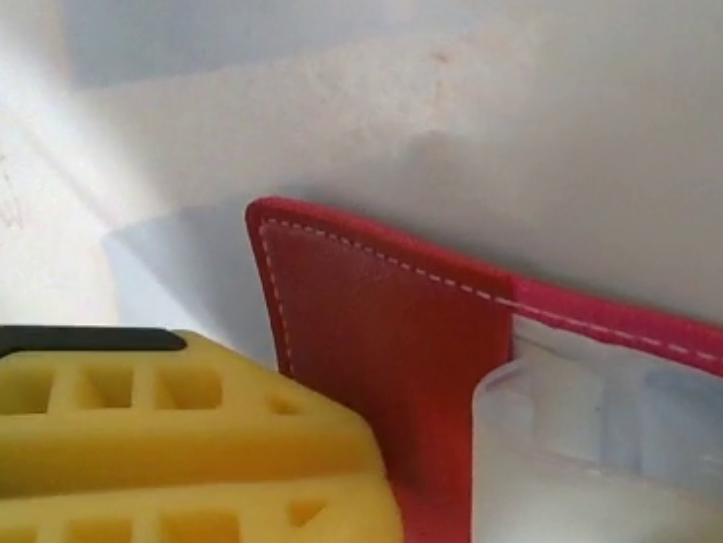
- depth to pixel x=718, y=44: 64 mm
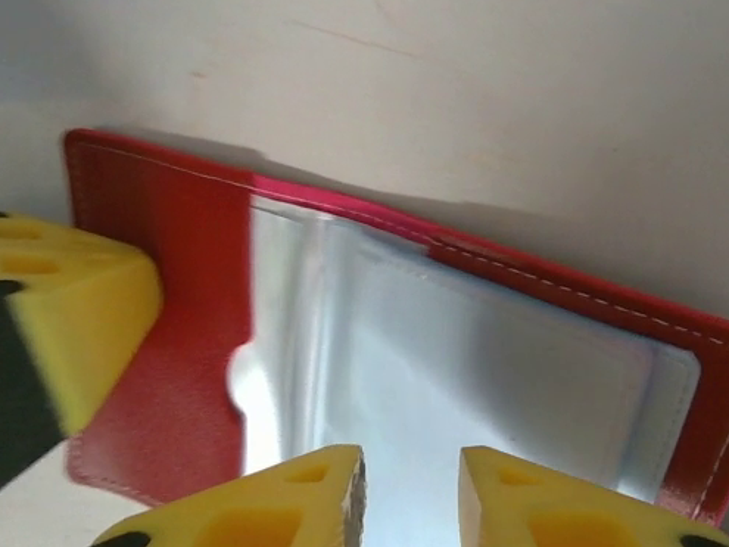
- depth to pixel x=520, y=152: 100 mm
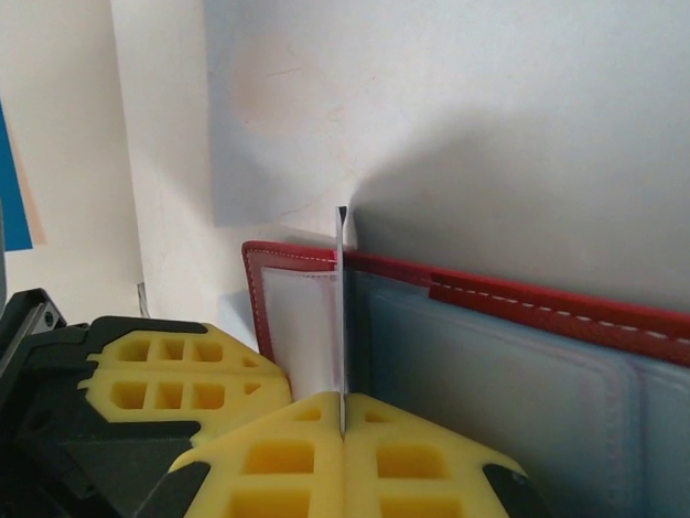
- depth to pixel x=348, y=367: 122 mm
